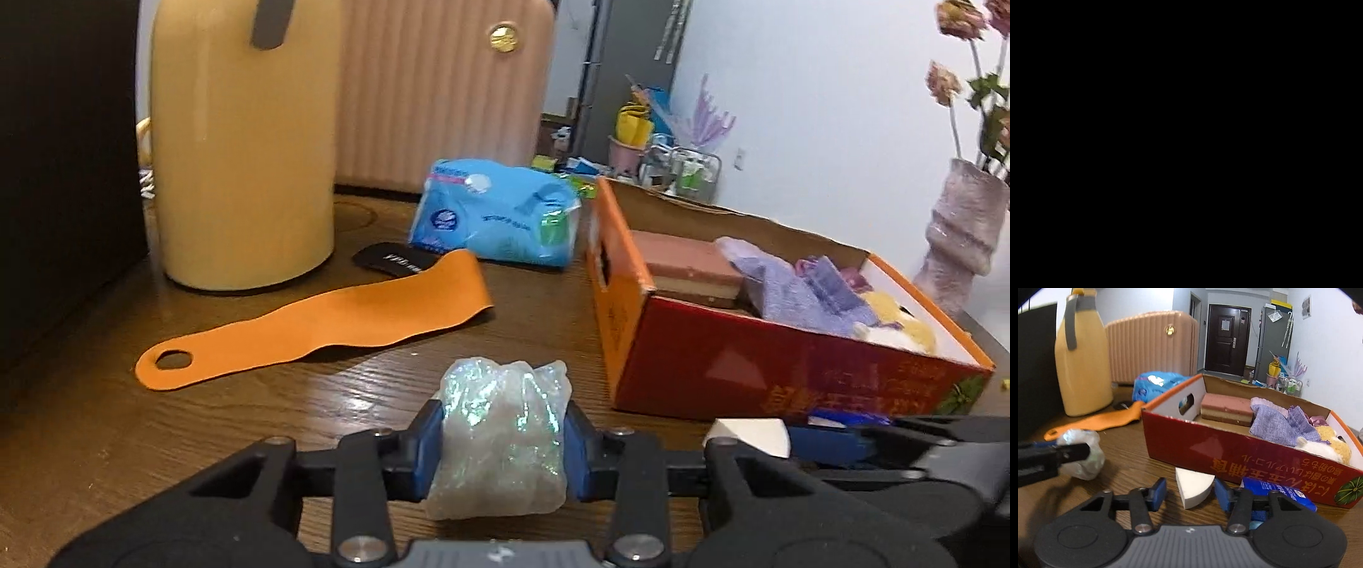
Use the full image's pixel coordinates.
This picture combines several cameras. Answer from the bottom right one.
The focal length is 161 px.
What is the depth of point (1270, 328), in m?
1.932
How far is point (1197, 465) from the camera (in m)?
0.189
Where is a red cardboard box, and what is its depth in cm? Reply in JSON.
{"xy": [1212, 443], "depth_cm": 16.2}
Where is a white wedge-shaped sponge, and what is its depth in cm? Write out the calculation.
Pixel: (1194, 487)
Edge pixels: (1187, 509), (1195, 471)
Span in the image = sqrt((1195 - 1187)^2 + (509 - 471)^2) = 39 px
Physical span ≈ 4.0 cm
Depth = focal length * physical span / span in the image = 161 * 4.0 / 39 = 16.5 cm
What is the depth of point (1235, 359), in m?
3.909
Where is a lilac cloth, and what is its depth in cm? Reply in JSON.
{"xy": [1275, 424], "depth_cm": 23.5}
